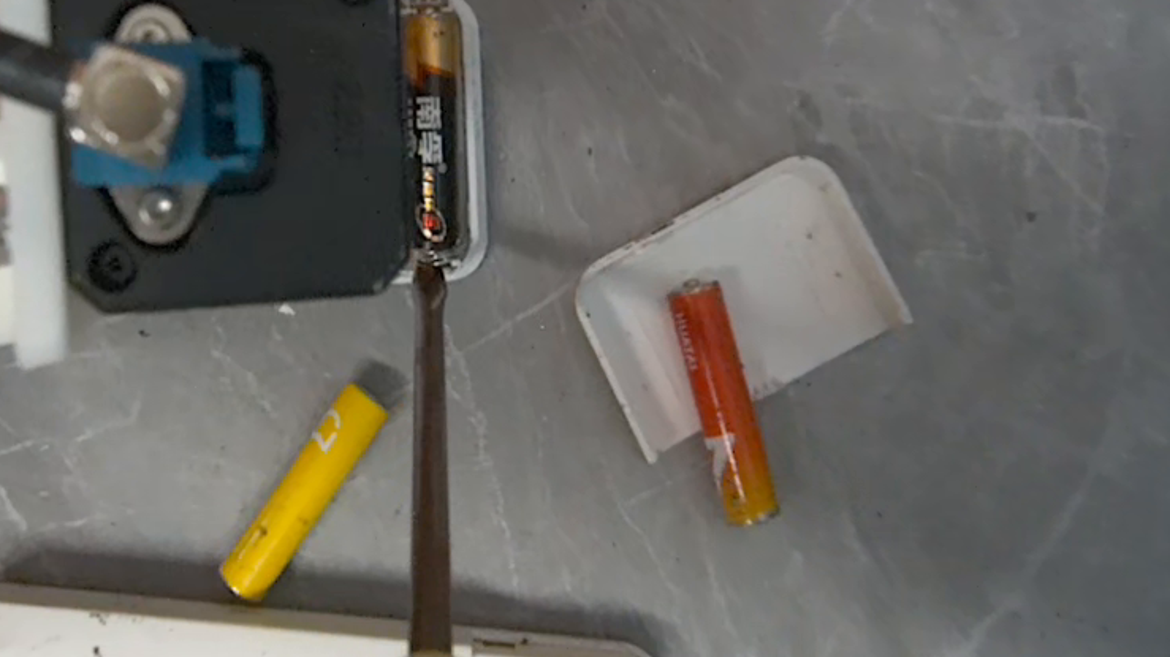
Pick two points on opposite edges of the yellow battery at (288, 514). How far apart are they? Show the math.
Real size ≈ 4.3 cm
Endpoints: (235, 593), (369, 397)
Size in the image = √((369 − 235)² + (593 − 397)²) = 237 px
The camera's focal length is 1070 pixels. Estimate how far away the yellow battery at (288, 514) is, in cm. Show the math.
Distance from the camera = focal length × real size / size in the image = 1070 × 4.3 / 237 = 19.4 cm
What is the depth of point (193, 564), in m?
0.212
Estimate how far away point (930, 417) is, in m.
0.207
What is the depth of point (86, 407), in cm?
21.8
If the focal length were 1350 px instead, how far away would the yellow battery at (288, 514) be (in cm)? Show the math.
Distance from the camera = focal length × real size / size in the image = 1350 × 4.3 / 237 = 24.5 cm
